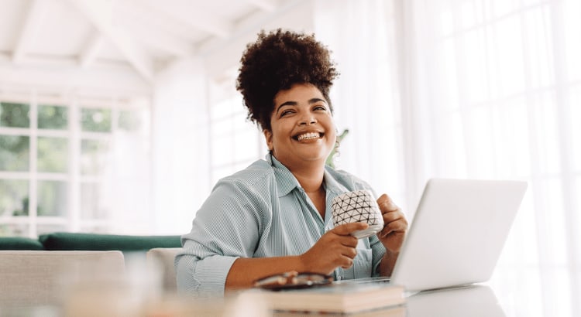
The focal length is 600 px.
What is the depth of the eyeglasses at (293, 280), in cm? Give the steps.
Endpoints: (254, 284), (332, 278)
Real size ≈ 11.5 cm
Apparent size = √((332 - 254)² + (284 - 278)²) = 78 px
Distance from the camera = focal length · real size / apparent size = 600 · 11.5 / 78 = 88.5 cm
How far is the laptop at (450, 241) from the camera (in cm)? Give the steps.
Endpoints: (390, 281), (527, 183)
Real size ≈ 32.9 cm
Apparent size = √((527 - 390)² + (281 - 183)²) = 168 px
Distance from the camera = focal length · real size / apparent size = 600 · 32.9 / 168 = 117.5 cm
